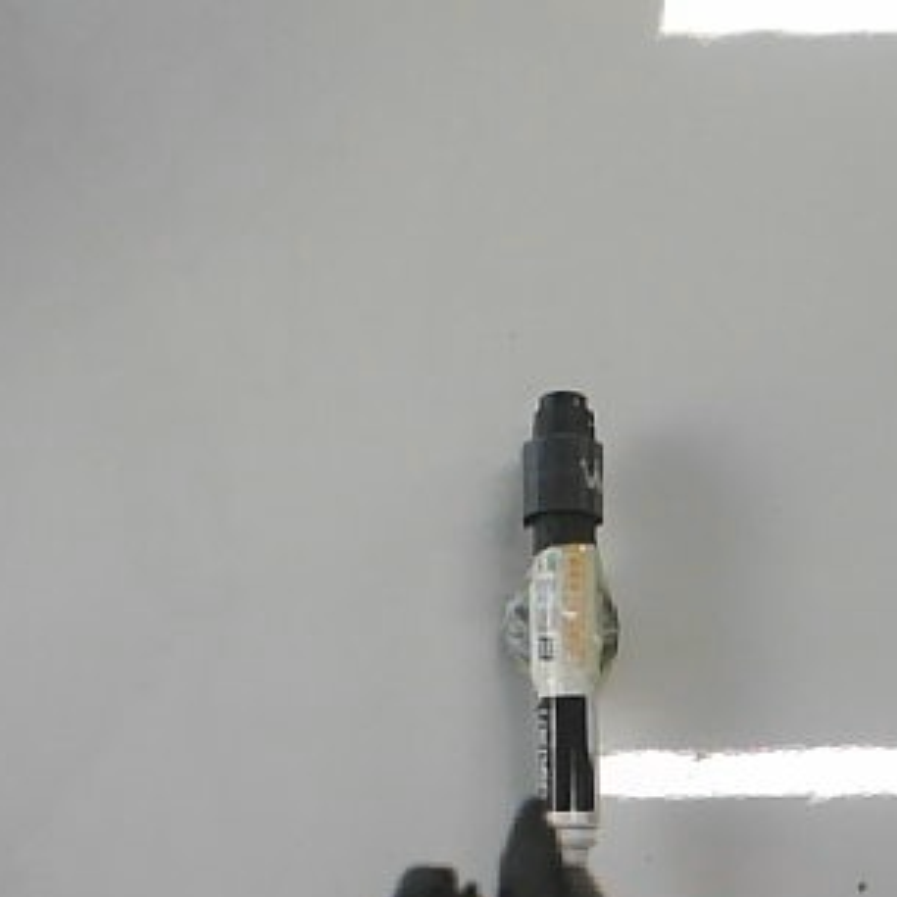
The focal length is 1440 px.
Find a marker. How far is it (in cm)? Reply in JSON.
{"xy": [563, 619], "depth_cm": 35.4}
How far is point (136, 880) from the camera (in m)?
0.37
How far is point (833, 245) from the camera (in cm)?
40.1
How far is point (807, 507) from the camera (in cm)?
38.8
